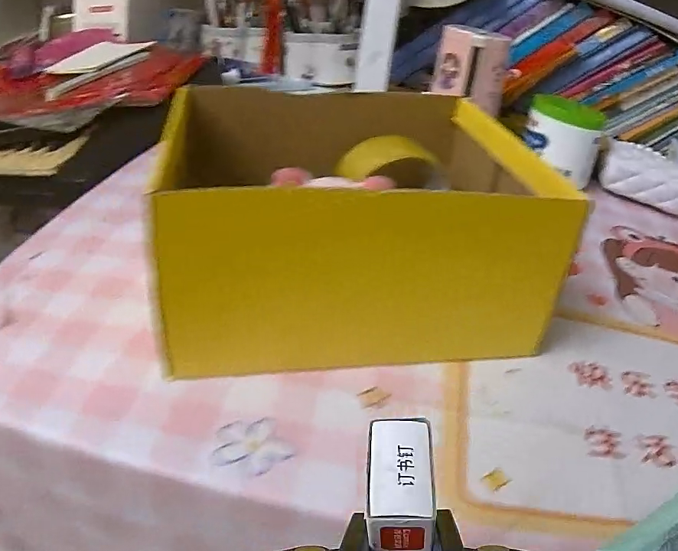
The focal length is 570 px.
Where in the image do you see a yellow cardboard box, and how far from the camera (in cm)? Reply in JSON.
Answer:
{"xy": [360, 273], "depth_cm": 31.2}

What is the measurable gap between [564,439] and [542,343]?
0.309 ft

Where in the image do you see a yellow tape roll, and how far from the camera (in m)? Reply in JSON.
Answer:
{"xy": [387, 158], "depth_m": 0.448}

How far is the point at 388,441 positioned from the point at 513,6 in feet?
2.552

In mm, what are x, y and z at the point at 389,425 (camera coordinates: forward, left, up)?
(134, -12, -36)

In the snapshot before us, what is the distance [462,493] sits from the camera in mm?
274

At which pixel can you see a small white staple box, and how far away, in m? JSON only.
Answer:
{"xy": [400, 480], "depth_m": 0.119}

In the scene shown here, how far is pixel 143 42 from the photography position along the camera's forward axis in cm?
88.1

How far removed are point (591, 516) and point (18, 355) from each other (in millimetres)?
365

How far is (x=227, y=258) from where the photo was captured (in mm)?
292

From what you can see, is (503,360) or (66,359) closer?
(66,359)

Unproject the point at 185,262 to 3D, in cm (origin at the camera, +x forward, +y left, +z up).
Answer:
(28.8, 7.9, 0.8)

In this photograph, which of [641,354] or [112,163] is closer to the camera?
[641,354]

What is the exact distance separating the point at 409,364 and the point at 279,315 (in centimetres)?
9.4

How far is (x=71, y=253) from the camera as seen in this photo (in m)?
0.443

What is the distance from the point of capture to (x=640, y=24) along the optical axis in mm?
693

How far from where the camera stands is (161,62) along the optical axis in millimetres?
744

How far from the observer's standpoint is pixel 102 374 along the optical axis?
12.90 inches

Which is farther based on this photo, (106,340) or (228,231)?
(106,340)

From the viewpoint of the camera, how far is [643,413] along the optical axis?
338 mm
